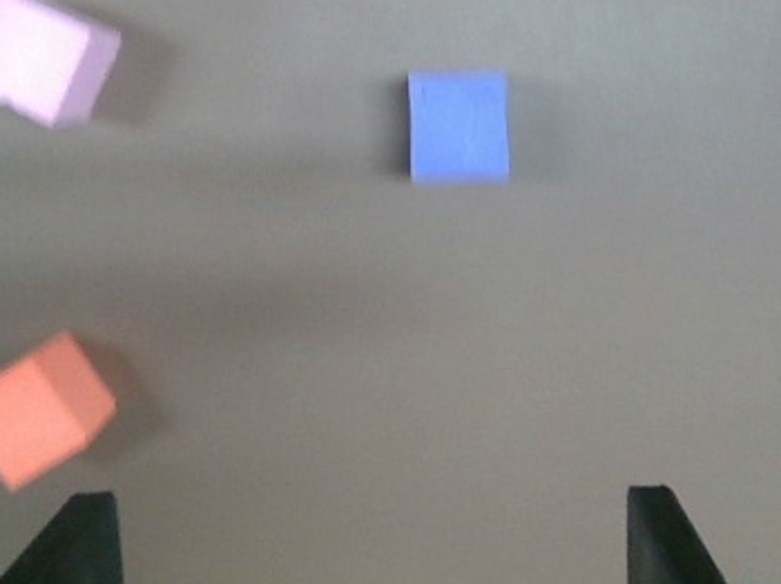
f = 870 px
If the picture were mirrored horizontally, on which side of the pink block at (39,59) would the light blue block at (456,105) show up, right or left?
left
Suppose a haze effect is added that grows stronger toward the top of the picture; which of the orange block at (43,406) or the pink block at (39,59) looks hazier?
the pink block
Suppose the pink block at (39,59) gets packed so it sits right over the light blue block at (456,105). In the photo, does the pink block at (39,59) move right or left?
right
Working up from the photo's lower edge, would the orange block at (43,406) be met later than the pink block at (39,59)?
no
